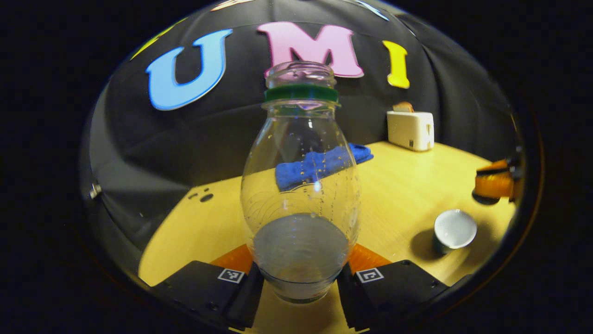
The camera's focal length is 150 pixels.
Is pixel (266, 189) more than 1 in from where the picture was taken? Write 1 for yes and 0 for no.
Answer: 1
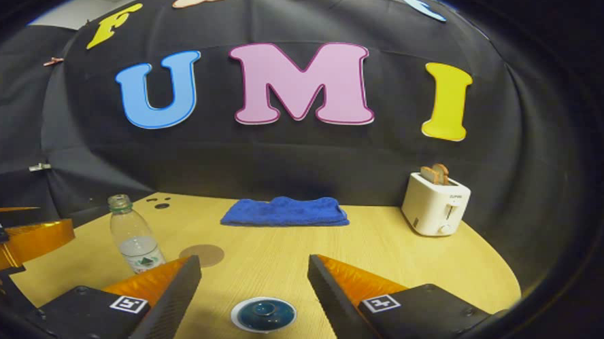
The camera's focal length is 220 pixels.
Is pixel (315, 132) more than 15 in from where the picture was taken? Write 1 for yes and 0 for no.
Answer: 1
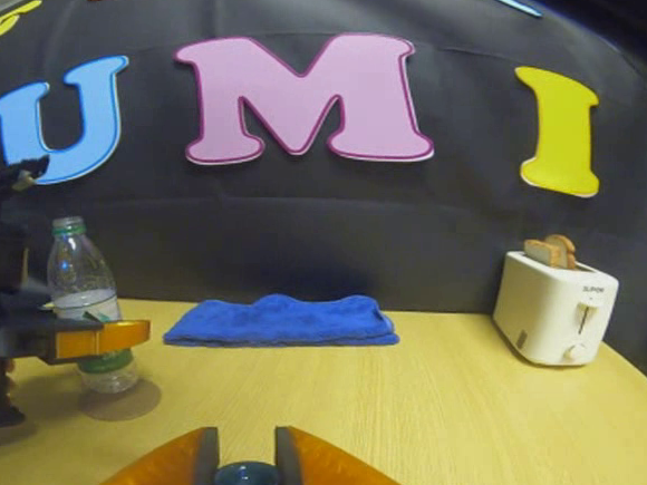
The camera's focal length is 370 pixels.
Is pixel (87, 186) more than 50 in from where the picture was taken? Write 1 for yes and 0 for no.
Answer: 0
